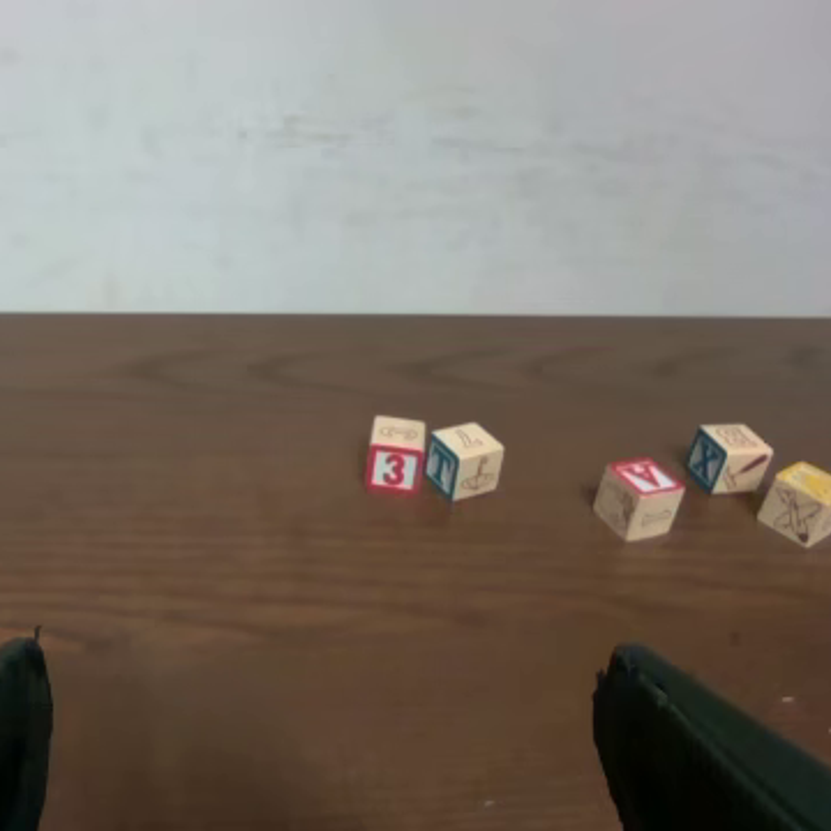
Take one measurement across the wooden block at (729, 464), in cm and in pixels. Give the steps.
Actual size ≈ 3.9 cm
Opposite edges: (729, 425), (729, 492)
Size in pixels = 492 - 425 = 67 px
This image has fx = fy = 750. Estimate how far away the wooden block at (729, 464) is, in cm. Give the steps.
Distance = focal length * actual size / size in pixels = 750 * 3.9 / 67 = 43.7 cm
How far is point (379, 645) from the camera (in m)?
0.321
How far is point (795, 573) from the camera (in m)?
0.378
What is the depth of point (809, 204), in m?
0.631
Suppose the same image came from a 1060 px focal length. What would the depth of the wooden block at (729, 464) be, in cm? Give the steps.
Distance = focal length * actual size / size in pixels = 1060 * 3.9 / 67 = 61.7 cm
